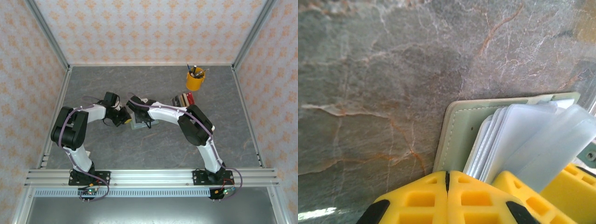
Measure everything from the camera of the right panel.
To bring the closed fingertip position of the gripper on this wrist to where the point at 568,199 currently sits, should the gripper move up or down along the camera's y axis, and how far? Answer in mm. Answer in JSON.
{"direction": "down", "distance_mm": 28}

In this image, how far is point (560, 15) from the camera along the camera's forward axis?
10.0cm

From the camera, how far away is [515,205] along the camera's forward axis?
0.06 meters

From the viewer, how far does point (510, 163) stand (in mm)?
115

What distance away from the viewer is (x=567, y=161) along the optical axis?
0.389 feet

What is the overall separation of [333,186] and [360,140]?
18mm

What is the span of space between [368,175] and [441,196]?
2.8cm

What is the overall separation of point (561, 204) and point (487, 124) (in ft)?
0.32

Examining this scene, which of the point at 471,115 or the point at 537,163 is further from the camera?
the point at 537,163

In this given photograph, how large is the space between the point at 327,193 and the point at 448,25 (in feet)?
0.23

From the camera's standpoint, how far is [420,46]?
5.8cm

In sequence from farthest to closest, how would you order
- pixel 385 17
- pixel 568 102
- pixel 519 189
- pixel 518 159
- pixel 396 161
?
1. pixel 568 102
2. pixel 518 159
3. pixel 519 189
4. pixel 396 161
5. pixel 385 17

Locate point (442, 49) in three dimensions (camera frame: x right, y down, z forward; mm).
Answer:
(-1, -22, 63)

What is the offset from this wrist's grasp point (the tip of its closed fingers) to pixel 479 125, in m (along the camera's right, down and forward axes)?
(0.017, -0.028, 0.000)

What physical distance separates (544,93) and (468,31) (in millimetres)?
93

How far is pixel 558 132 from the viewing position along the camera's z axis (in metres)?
0.11

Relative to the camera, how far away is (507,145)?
0.10 meters

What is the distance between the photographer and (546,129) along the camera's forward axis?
0.12 m

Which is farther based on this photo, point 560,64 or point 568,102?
point 568,102

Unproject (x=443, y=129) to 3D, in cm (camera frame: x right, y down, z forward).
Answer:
(-0.1, 0.8, 8.1)

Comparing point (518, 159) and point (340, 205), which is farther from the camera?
point (518, 159)

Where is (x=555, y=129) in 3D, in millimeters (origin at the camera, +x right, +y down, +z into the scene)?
(70, 11, 115)

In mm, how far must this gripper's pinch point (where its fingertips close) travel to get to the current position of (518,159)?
52

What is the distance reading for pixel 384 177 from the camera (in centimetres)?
7.3

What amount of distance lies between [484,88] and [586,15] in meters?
0.10

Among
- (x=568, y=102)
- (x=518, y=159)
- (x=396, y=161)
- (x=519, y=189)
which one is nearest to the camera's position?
(x=396, y=161)

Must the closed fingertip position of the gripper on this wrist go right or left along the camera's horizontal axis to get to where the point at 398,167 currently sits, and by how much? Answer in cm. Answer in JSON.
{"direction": "left", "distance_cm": 2.0}
